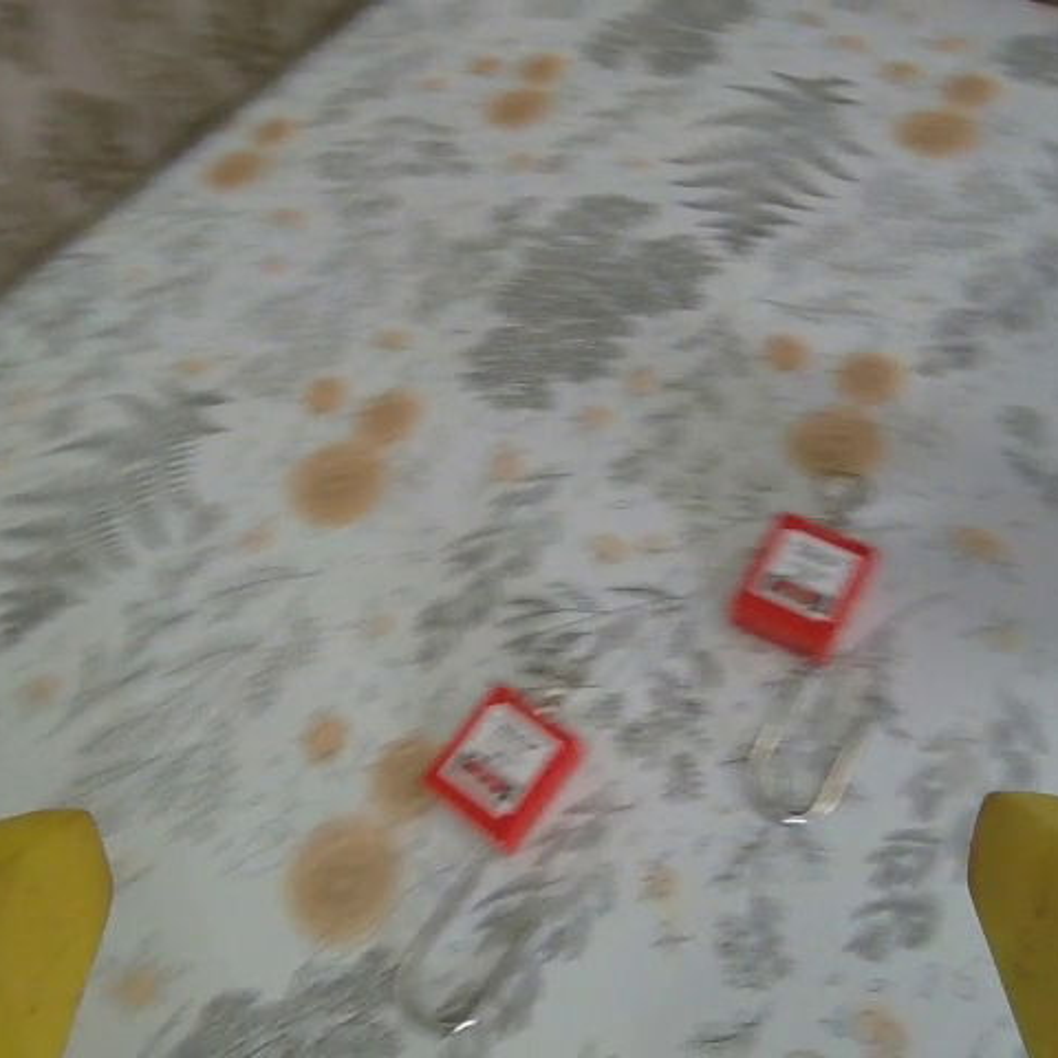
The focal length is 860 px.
(1) gripper aperture needed for the red padlock at <510, 759>? Roughly is fine.
Solution: 39 millimetres
